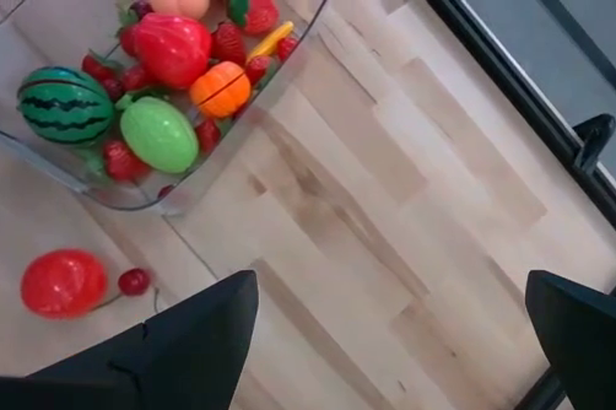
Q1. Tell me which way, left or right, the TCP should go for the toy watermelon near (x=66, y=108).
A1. left

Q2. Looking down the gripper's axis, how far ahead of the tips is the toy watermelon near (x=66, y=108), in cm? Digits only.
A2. 21.1

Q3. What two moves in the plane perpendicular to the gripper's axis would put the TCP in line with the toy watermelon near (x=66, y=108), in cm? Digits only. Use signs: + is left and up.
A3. [23.6, 2.9]

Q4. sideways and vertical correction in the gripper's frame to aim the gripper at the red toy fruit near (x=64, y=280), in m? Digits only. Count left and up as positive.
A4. [0.236, -0.091]

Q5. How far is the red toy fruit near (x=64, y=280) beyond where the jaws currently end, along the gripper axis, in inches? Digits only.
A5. 6.5

